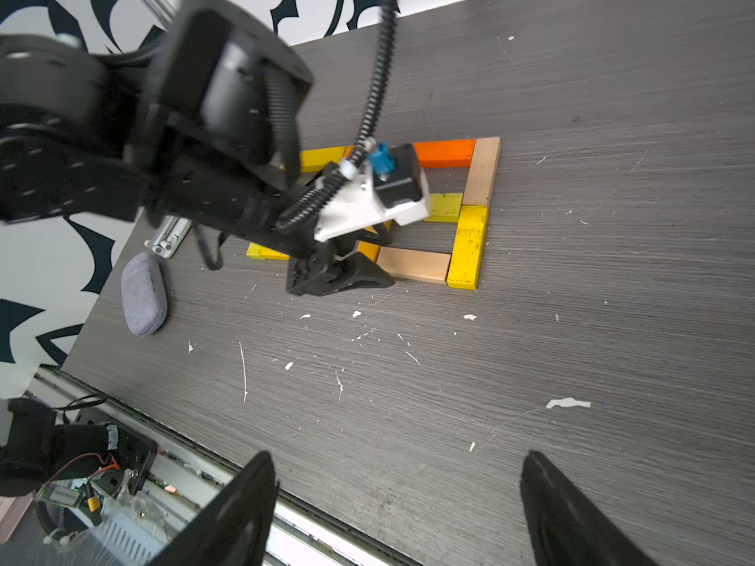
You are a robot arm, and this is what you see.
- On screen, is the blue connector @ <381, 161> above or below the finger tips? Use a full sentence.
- The blue connector @ <381, 161> appears above the finger tips in the image.
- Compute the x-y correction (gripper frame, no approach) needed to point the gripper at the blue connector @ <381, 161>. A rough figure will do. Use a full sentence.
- The sideways and vertical offset from the gripper's axis to the blue connector @ <381, 161> is 2 cm to the left and 6 cm up.
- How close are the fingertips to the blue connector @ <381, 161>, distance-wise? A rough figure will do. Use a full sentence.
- Measured from the fingertips, the blue connector @ <381, 161> is 17 cm away.
